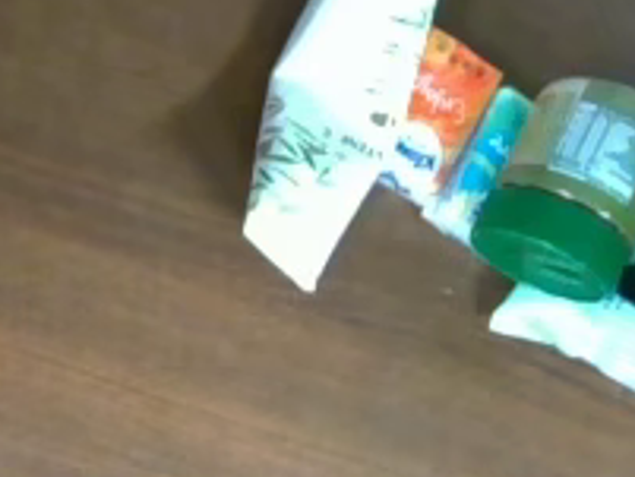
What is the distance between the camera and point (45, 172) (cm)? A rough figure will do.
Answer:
Roughly 46 cm
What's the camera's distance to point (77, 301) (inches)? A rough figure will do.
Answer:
Roughly 18 in
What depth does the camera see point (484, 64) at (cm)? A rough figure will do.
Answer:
Roughly 51 cm
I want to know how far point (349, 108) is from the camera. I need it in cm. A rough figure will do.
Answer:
Roughly 48 cm
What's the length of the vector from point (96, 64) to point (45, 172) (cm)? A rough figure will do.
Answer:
Roughly 6 cm
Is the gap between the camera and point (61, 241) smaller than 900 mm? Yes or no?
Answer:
Yes
